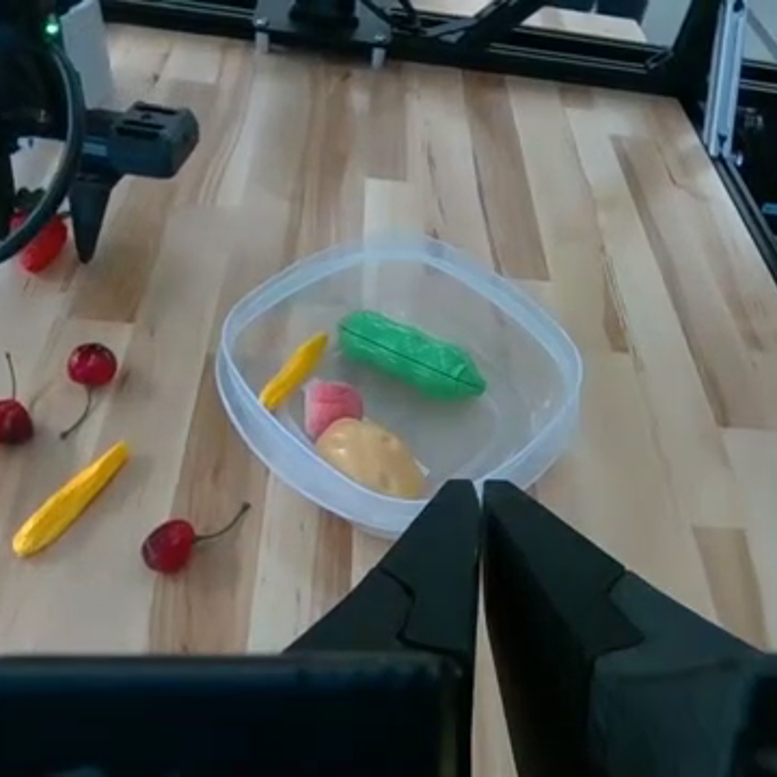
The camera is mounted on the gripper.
Turn the picture a quarter turn clockwise: would the yellow pepper at (67, 497) be above or below the tan potato? Format: JSON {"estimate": "above"}
For the tan potato to have a smaller x coordinate than the yellow pepper at (67, 497), which way must the x-axis increase across the image: right or left? Format: JSON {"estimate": "left"}
